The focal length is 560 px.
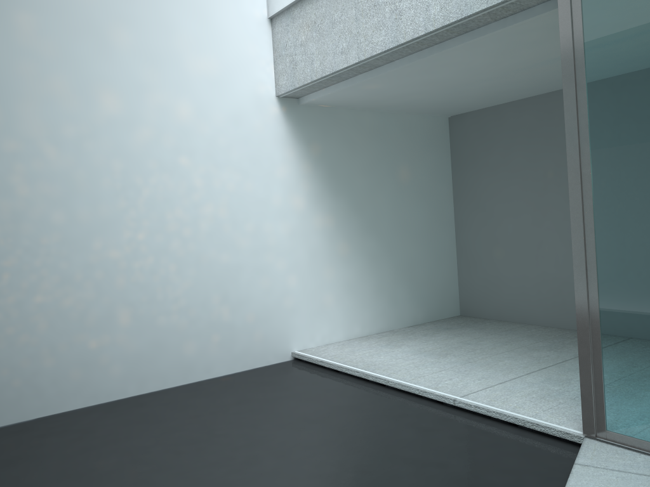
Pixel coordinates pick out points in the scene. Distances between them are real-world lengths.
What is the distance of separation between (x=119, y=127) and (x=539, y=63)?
112 inches

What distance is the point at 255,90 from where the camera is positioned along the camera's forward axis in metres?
4.38

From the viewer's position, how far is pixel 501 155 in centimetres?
516

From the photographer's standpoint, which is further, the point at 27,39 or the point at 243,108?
the point at 243,108

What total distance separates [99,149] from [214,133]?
0.84 meters

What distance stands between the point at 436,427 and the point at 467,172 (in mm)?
3138

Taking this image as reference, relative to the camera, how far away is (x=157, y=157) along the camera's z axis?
3909mm

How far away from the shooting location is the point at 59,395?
3.51m

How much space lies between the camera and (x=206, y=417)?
3247 mm

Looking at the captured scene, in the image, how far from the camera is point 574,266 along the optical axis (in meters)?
2.52

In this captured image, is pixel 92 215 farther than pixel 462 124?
No

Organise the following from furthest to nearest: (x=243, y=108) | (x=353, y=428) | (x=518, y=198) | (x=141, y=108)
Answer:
(x=518, y=198), (x=243, y=108), (x=141, y=108), (x=353, y=428)

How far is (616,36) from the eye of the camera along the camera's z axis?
7.64 ft

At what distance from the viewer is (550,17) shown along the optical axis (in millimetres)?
2872

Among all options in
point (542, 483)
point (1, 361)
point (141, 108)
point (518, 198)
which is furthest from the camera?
point (518, 198)

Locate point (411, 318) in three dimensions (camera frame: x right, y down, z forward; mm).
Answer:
(812, 882, 5275)

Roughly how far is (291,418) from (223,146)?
81.0 inches

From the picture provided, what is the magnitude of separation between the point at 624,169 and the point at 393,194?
2921 millimetres

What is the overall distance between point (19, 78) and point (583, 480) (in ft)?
11.9

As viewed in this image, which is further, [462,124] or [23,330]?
[462,124]

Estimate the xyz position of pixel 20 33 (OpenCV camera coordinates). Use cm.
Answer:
(-186, -116, 344)

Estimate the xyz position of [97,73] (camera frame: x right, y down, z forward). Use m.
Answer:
(-1.49, -0.99, 3.69)

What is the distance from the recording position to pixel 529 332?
4684 mm
